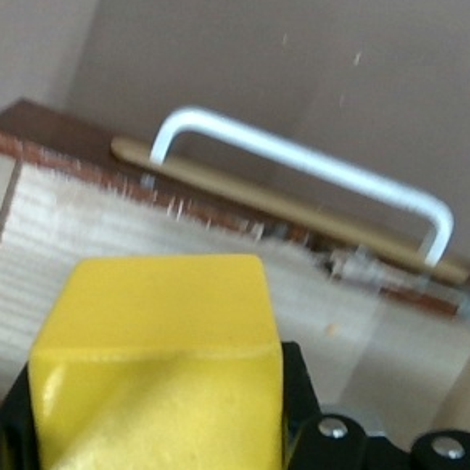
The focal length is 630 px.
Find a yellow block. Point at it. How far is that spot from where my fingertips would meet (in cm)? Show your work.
Where the fingertips would meet: pixel (167, 372), depth ≈ 16.4 cm
Yellow block: pixel (155, 395), depth ≈ 12.9 cm
Ahead = object depth - fingertip depth = 12.9 - 16.4 = -3.5 cm
Right of the fingertips ≈ 0.0 cm
Down from the fingertips ≈ -0.8 cm
Straight-line distance = sqrt(ahead^2 + right^2 + down^2) = sqrt((-3.5)^2 + 0.0^2 + (-0.8)^2) = 3.6 cm
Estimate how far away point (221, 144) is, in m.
0.47
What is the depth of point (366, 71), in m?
0.46
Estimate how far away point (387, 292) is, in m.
0.30
